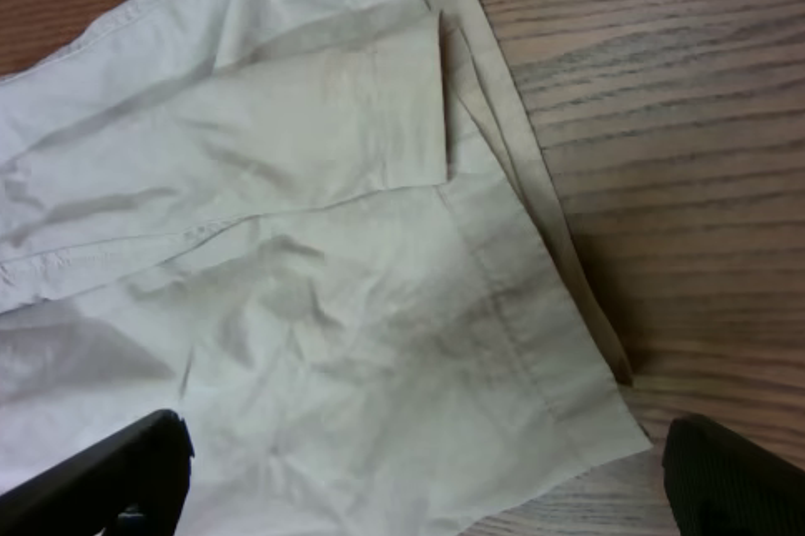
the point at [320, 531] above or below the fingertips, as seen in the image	Below
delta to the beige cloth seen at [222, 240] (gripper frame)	Left: 10cm, down: 4cm, forward: 17cm
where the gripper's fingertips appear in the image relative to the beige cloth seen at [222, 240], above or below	Below
